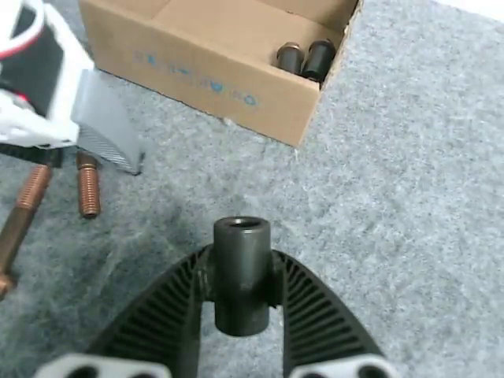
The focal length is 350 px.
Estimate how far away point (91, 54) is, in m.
0.25
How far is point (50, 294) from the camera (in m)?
0.16
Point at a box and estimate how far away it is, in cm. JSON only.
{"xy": [205, 53], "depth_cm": 19.9}
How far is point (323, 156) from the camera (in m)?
0.23
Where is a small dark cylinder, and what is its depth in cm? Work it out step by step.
Location: (242, 255)
Opposite edges: (214, 276), (268, 276)
Size in pixels = 268 − 214 = 54 px
True size ≈ 1.7 cm
Depth = focal length × true size / size in pixels = 350 × 1.7 / 54 = 11.0 cm
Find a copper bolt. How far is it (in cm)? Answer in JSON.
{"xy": [90, 208], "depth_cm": 18.5}
